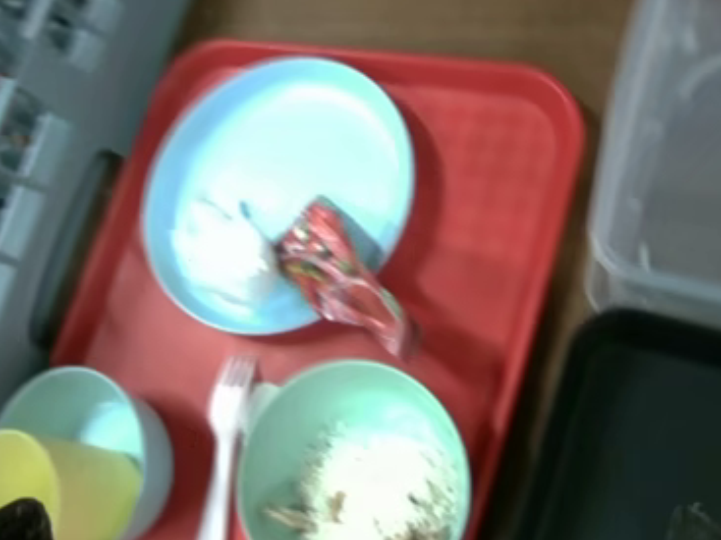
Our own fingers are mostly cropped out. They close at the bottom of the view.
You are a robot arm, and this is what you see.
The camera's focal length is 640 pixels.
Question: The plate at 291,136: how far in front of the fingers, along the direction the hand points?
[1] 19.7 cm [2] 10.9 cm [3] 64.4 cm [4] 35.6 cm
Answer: [4]

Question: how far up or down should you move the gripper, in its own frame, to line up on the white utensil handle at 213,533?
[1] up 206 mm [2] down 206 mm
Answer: [2]

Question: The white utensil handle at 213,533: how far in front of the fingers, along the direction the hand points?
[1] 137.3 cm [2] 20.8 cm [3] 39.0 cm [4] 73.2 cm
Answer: [2]

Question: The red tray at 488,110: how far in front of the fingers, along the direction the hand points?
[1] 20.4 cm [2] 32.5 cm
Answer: [2]

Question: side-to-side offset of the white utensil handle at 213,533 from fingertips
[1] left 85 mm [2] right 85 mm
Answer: [1]

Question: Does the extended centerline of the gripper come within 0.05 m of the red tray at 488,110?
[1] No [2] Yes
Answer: [1]

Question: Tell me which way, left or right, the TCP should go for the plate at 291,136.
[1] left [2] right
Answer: [1]

